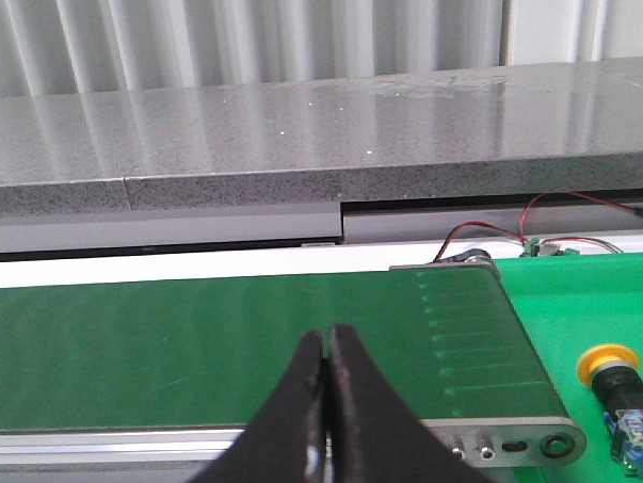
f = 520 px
Input: 67 cm: is the dark green conveyor belt located at (199, 345) farther than that from the camera?
Output: no
Input: Check whether the bright green mat located at (592, 303) lies at a greater depth than the button located at (622, 396).
Output: yes
Input: Depth of the surface at (267, 36) from the viewer? Give it in cm. Round it. Digits only.
Output: 99
Input: Tell me the distance from the viewpoint to the surface at (610, 28). Give it in cm. Round it. Digits only.
Output: 97
Input: From this vantage point, how far off is the surface at (155, 252)? Give it in cm. Round it. Digits only.
Output: 62
Input: Answer this for the image: the surface at (82, 262) closer to the camera than the surface at (399, 334)?
Output: no
Input: Please report the distance between the lens and the surface at (135, 443). Give it in cm. Round it. Digits only.
Output: 27
Input: How far into the scene is the surface at (363, 165), counting from the camera? Give it in cm. Round it. Digits only.
Output: 54
